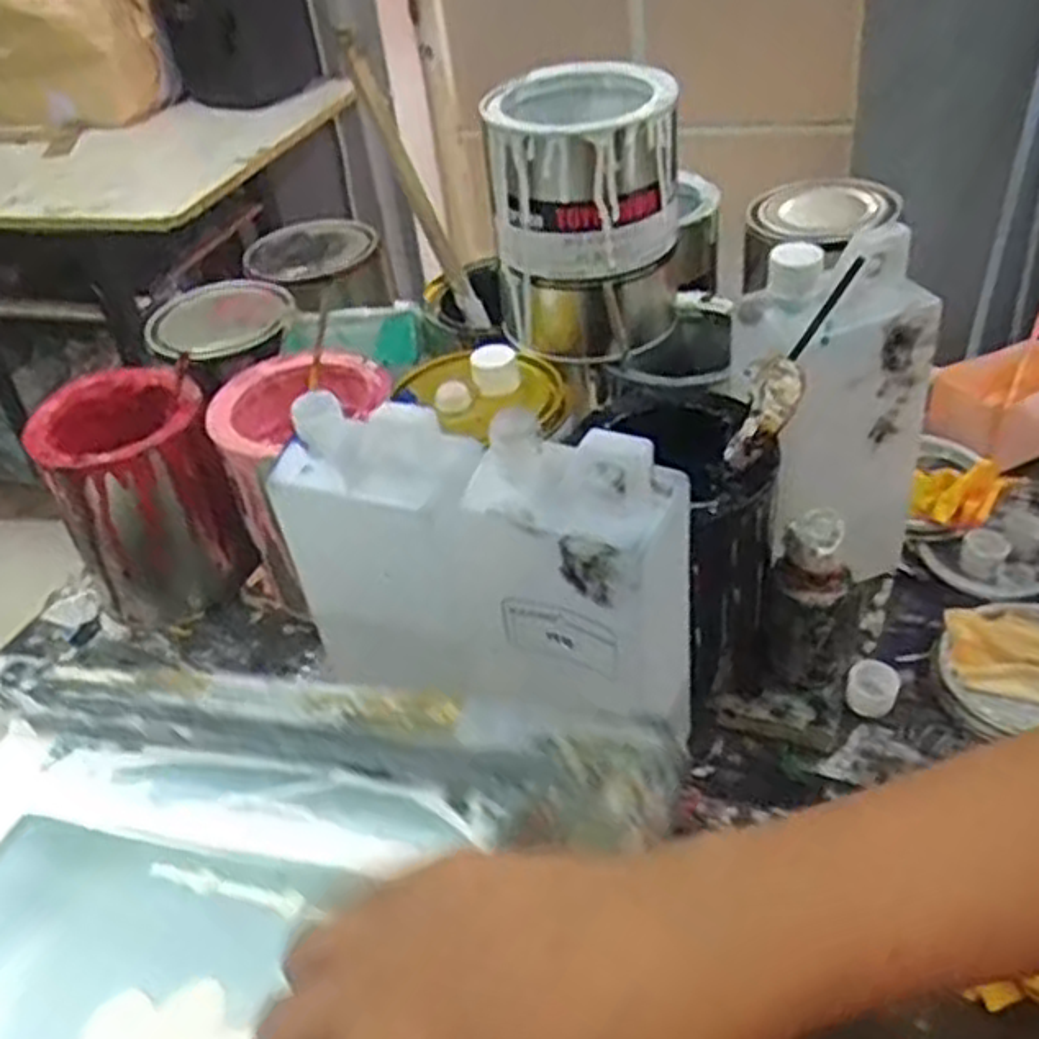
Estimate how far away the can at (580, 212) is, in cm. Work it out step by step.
Edges: (578, 62), (578, 363)
Physical size ≈ 17.7 cm
Apparent size = 363 − 62 = 301 px
Focal length ≈ 1020 px
Distance = focal length × physical size ÷ apparent size = 1020 × 17.7 ÷ 301 = 60.0 cm
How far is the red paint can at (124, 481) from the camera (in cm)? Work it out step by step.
Edges: (88, 373), (209, 609)
Physical size ≈ 18.0 cm
Apparent size = √((209 − 88)² + (609 − 373)²) = 265 px
Distance = focal length × physical size ÷ apparent size = 1020 × 18.0 ÷ 265 = 69.3 cm
